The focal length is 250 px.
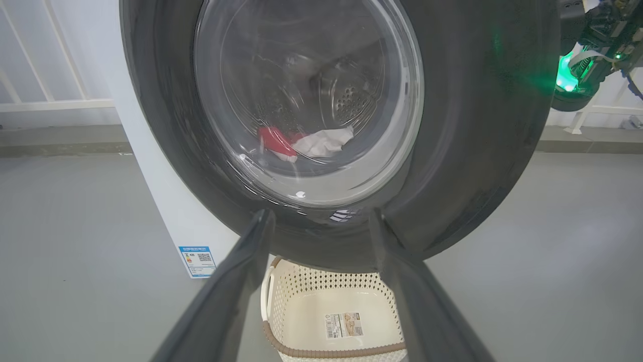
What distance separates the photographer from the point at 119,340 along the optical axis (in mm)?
489

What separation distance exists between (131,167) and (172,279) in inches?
27.85

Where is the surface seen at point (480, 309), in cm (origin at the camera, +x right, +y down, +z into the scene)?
(36.6, 30.9, 54.5)

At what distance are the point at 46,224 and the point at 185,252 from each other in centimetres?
65.1

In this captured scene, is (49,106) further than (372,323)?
Yes

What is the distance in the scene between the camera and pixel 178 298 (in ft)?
1.88

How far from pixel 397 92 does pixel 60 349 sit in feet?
2.73

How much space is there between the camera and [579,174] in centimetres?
106.4

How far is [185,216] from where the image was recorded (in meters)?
0.49

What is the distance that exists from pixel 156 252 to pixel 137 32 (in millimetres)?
608

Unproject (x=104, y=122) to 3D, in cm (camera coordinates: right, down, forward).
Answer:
(-108.2, -25.7, 118.8)

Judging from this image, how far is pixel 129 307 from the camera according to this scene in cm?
55.0

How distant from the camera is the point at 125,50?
29.7 cm

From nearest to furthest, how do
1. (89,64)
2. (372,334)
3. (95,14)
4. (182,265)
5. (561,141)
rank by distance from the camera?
(95,14) → (372,334) → (182,265) → (89,64) → (561,141)

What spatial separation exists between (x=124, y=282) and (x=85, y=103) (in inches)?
36.16

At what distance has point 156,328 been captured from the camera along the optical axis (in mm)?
513

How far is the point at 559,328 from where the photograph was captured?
1.650ft

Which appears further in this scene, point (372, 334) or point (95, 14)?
point (372, 334)

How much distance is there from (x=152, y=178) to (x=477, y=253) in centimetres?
82.4

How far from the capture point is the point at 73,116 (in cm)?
115.4

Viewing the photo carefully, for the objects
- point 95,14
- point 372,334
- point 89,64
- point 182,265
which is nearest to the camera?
point 95,14

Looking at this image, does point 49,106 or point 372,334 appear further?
point 49,106

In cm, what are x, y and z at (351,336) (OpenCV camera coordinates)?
(6.5, 33.2, 49.5)
